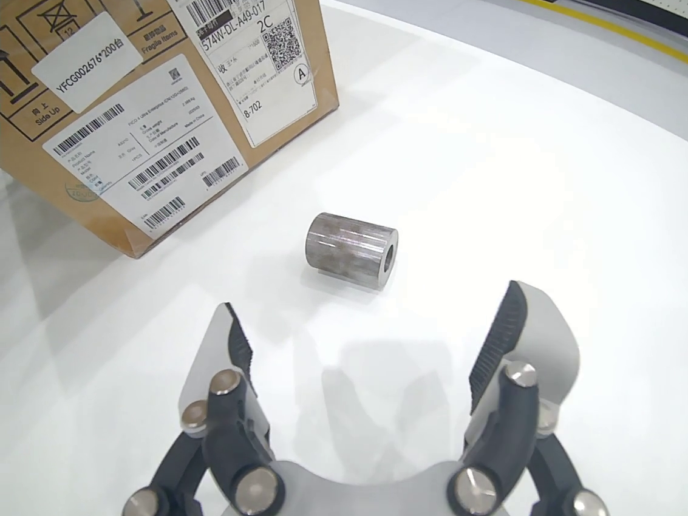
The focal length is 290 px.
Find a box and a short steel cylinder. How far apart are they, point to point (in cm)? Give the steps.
Box: at (152, 98), depth: about 17.4 cm
Short steel cylinder: at (353, 251), depth: about 17.2 cm
Gap in the image plane: about 16.2 cm
Depth gap = 17.4 - 17.2 = 0.2 cm
Distance = sqrt(gap in the image plane^2 + depth gap^2) = sqrt(16.2^2 + 0.2^2) = 16.2 cm
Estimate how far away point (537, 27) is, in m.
1.43
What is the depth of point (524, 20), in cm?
146.9
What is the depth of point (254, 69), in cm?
20.5
